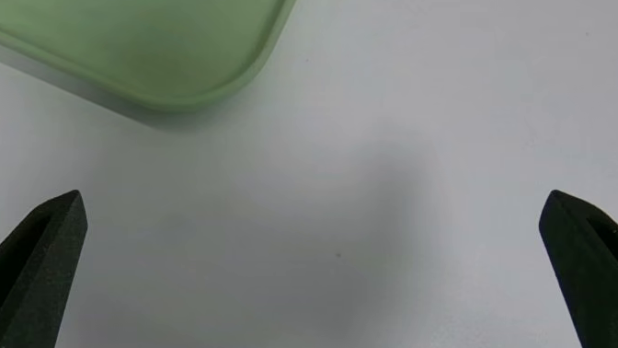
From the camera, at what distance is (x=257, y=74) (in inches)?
8.38

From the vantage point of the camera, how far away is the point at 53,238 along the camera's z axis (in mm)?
98

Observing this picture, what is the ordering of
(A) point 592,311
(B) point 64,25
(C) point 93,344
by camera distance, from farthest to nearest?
(B) point 64,25
(C) point 93,344
(A) point 592,311

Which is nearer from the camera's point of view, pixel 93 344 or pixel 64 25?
pixel 93 344

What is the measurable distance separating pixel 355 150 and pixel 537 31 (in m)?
0.082

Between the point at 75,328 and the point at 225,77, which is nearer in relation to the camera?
the point at 75,328

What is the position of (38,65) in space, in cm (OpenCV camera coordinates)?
(-9.4, -3.7, 20.3)

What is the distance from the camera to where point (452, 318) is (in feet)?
0.660

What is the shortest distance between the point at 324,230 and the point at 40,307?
0.400ft

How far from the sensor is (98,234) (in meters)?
0.193

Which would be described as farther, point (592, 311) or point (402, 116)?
point (402, 116)

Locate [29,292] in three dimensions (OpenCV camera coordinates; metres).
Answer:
(-0.042, 0.018, 0.086)

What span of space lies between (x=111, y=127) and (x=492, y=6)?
0.144m

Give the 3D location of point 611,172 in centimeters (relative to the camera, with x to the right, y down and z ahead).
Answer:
(10.6, 0.0, 22.1)

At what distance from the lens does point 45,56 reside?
0.200 metres

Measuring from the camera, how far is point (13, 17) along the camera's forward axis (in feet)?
0.671

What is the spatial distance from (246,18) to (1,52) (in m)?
0.086

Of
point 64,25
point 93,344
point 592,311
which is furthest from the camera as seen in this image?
point 64,25

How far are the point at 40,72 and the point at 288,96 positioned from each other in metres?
0.086

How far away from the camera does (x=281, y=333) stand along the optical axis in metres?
0.193

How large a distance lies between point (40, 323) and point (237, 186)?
0.114 meters

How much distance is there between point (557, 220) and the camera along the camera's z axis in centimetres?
11.2

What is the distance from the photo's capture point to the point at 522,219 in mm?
213
